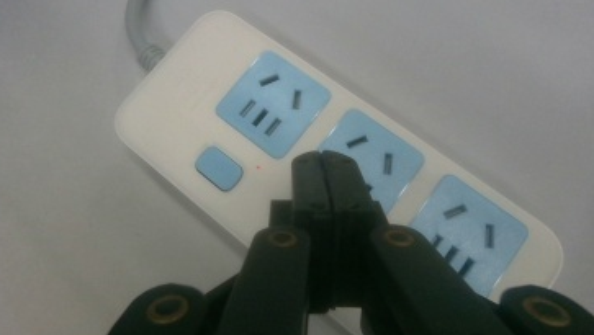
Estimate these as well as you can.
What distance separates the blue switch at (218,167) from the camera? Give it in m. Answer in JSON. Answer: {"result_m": 0.134}
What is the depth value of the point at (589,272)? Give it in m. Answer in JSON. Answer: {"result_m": 0.148}
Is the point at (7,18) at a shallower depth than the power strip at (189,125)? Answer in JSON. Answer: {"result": false}
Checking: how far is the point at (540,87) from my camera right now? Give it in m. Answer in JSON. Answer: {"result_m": 0.165}
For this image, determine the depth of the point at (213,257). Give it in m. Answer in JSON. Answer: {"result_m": 0.156}
